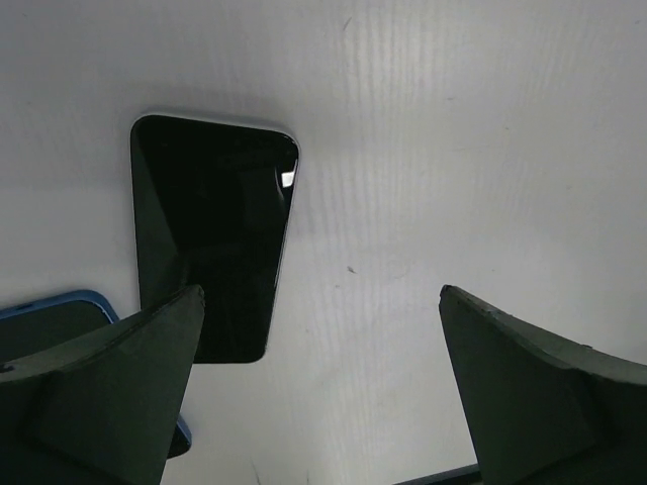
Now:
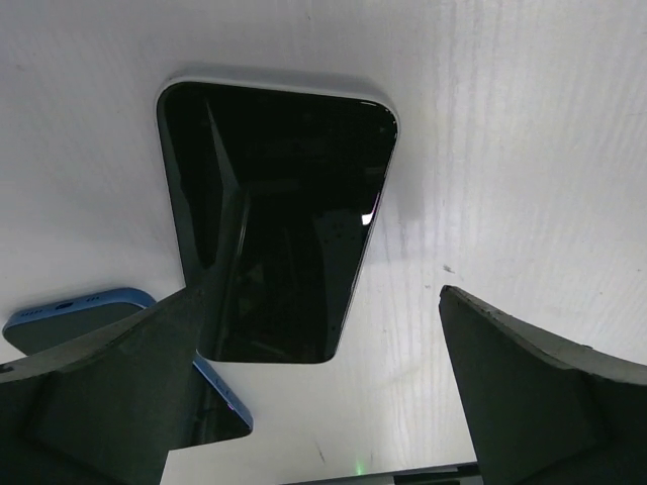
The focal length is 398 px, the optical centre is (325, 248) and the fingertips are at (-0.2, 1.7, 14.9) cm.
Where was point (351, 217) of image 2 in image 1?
[269, 226]
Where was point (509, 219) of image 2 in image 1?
[390, 228]
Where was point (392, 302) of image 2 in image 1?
[311, 301]
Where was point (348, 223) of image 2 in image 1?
[267, 231]
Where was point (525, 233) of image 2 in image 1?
[405, 239]
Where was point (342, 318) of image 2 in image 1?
[268, 315]
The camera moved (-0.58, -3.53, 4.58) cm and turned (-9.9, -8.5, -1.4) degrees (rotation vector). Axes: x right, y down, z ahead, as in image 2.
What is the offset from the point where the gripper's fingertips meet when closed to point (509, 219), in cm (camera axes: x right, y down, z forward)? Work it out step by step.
Same point in image 1: (390, 228)
Lens distortion: small
With the camera's turn undone = (390, 228) rotated by (9.9, 8.5, 1.4) degrees = (457, 158)
Shift in y = 158 − 219 = -61 px
Pixels from centre = 158 − 248 = -90 px
Depth = (focal length × move down − pixels from centre × move ahead) ÷ shift = (398 × (-3.53) − (-90) × 4.58) ÷ (-61) = (-1404.94 − (-412.2)) ÷ (-61) = -992.74 ÷ (-61) = 16.3 cm
Right of the camera = (x − centre x) × depth ÷ focal length = (509 − 325) × 16.3 ÷ 398 = 7.5 cm
Down from the camera = (y − centre y) × depth ÷ focal length = (219 − 248) × 16.3 ÷ 398 = -1.2 cm
Offset = (right, down, depth) − fingertips = (7.5, -1.2, 16.3) − (-0.2, 1.7, 14.9) = (7.7, -2.9, 1.4) cm
Between the fingers? no
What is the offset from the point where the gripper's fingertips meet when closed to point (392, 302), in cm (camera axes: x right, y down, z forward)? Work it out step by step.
Same point in image 1: (311, 301)
Lens distortion: small
With the camera's turn undone = (311, 301) rotated by (9.9, 8.5, 1.4) degrees = (370, 232)
Shift in y = 232 − 302 = -70 px
Pixels from centre = 232 − 248 = -16 px
Depth = (focal length × move down − pixels from centre × move ahead) ÷ shift = (398 × (-3.53) − (-16) × 4.58) ÷ (-70) = (-1404.94 − (-73.28)) ÷ (-70) = -1331.66 ÷ (-70) = 19.0 cm
Right of the camera = (x − centre x) × depth ÷ focal length = (392 − 325) × 19.0 ÷ 398 = 3.2 cm
Down from the camera = (y − centre y) × depth ÷ focal length = (302 − 248) × 19.0 ÷ 398 = 2.6 cm
Offset = (right, down, depth) − fingertips = (3.2, 2.6, 19.0) − (-0.2, 1.7, 14.9) = (3.4, 0.9, 4.1) cm
Between the fingers? no
